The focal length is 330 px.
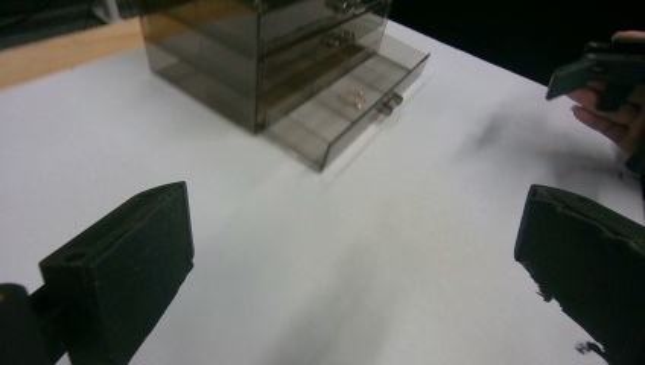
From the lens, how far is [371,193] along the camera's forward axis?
263 millimetres

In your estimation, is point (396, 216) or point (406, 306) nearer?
point (406, 306)

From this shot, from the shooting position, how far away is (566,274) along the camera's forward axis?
71mm

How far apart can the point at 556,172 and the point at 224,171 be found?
1.032 feet

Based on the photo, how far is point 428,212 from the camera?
26.0 centimetres

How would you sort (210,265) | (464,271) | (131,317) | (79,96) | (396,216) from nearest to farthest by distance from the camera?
1. (131,317)
2. (210,265)
3. (464,271)
4. (396,216)
5. (79,96)

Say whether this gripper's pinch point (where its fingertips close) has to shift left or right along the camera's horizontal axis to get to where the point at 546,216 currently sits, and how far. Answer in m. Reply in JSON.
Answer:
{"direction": "right", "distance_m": 0.042}

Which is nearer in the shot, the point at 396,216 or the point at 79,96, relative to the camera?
the point at 396,216

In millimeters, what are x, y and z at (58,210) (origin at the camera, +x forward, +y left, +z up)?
(206, 166, -17)

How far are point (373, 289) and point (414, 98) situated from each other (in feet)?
0.796

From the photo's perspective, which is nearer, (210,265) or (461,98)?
(210,265)

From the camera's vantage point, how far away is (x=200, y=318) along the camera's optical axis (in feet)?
0.587

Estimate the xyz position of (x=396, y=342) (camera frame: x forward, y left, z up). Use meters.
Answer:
(0.188, -0.042, -0.092)

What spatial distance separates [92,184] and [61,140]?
0.054 meters

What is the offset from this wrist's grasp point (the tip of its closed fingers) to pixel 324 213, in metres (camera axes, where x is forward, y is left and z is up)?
(0.128, 0.008, -0.015)

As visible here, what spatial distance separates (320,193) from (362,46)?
0.688ft

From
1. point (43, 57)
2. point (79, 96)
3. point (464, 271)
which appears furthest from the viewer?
point (43, 57)

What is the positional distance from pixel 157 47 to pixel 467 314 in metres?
0.323

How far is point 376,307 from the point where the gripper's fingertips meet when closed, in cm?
11.3

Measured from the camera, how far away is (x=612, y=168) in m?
0.348

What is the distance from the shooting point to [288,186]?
25.3 centimetres

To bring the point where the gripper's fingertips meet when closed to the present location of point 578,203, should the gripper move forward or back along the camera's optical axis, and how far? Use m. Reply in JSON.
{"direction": "back", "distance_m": 0.041}

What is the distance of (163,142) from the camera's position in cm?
26.1

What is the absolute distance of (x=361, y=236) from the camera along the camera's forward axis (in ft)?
0.766

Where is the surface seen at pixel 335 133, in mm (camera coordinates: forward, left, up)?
(304, -12, 46)

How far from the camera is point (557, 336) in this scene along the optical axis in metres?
0.208

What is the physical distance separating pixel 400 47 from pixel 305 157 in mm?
221
